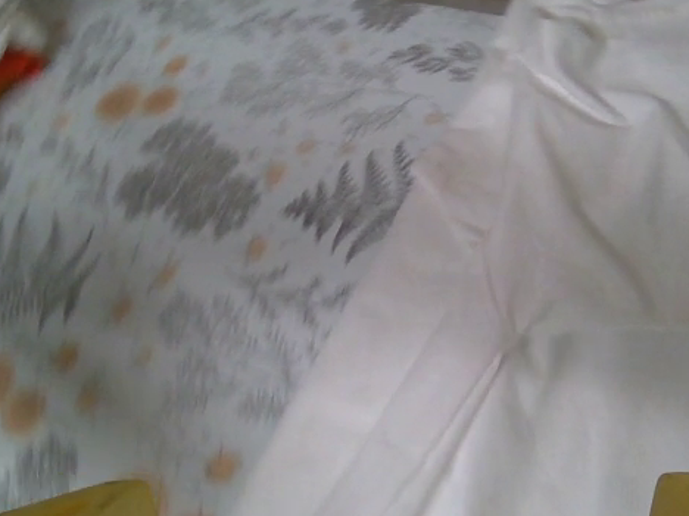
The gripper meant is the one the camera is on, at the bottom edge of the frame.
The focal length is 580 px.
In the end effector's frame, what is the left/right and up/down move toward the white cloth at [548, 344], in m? 0.076 metres to the right and 0.077 metres down
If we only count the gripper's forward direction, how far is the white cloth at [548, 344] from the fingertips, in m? 0.179 metres
